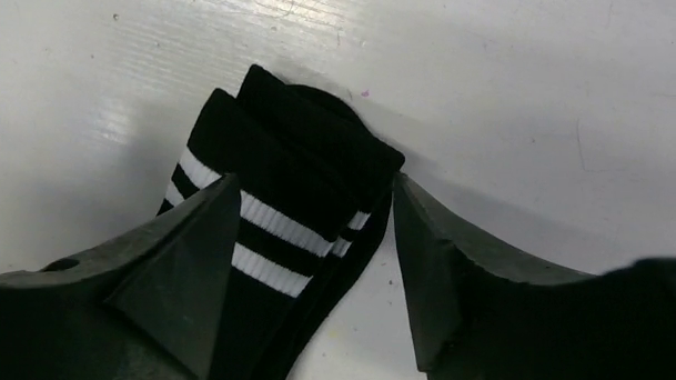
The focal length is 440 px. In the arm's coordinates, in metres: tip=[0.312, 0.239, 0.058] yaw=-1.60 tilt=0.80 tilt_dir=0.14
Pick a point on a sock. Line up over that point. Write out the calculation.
Sock: pixel (294, 211)
Spot straight below the gripper: (328, 171)
Gap right in the image ≈ -0.014 m
Gap up in the image ≈ -0.015 m
Image right, in the arm's axes = (cos(yaw), sin(yaw)) = (cos(-1.60), sin(-1.60)) = (-0.029, -1.000)
Image up, in the arm's axes = (-sin(yaw), cos(yaw)) = (1.000, -0.029)
Move = gap right × image right + gap up × image up = -0.014 × (-0.029, -1.000) + (-0.015) × (1.000, -0.029) = (-0.015, 0.014) m
New position = tip + move = (0.312, 0.239) + (-0.015, 0.014) = (0.297, 0.253) m
Distance to move = √((-0.015)² + 0.014²) = 0.021 m
Lined up before moving (within 0.02 m)? 0.021 ≥ 0.02, so no
